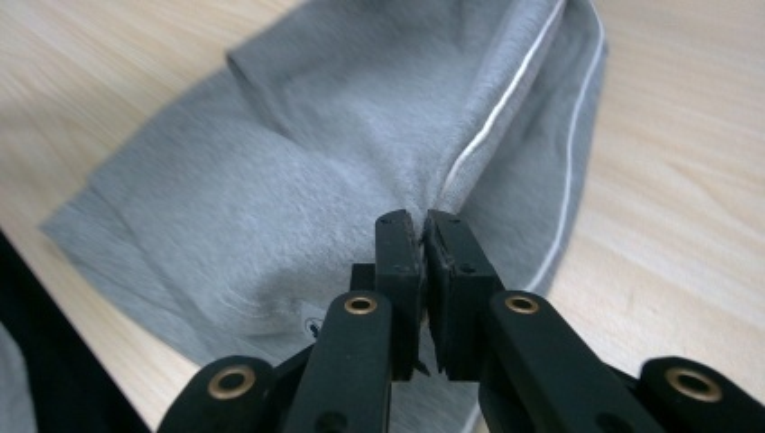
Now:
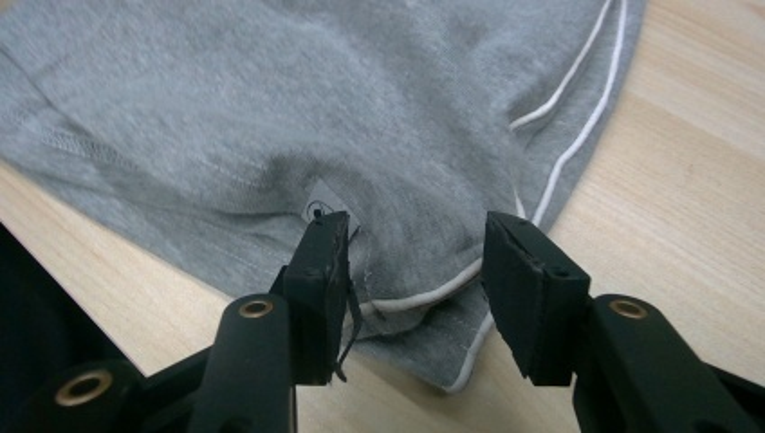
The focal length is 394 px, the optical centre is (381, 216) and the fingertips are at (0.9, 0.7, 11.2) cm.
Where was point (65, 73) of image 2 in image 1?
[136, 201]
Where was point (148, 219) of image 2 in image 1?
[198, 336]
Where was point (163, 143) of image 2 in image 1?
[203, 282]
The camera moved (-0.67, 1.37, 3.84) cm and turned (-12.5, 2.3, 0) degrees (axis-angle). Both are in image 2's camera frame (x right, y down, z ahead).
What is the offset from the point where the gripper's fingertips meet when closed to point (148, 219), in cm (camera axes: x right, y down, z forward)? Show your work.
Match in image 1: (198, 336)
Lens distortion: small
With the camera's turn undone = (198, 336) rotated by (12.5, -2.3, 0) degrees = (186, 248)
Shift in x = 186 - 148 = 38 px
Pixels from centre = 186 - 381 = -195 px
Depth = (focal length * move right - pixels from centre * move ahead) / shift = (394 * (-0.67) - (-195) * 3.84) / 38 = (-263.98 - (-748.8)) / 38 = 484.82 / 38 = 12.8 cm
Right of the camera = (x - centre x) * depth / focal length = (148 - 381) * 12.8 / 394 = -7.6 cm
Down from the camera = (y - centre y) * depth / focal length = (219 - 216) * 12.8 / 394 = 0.1 cm
Offset = (right, down, depth) - fingertips = (-7.6, 0.1, 12.8) - (0.9, 0.7, 11.2) = (-8.5, -0.6, 1.6) cm
Would closing now pinch that exact spot? no
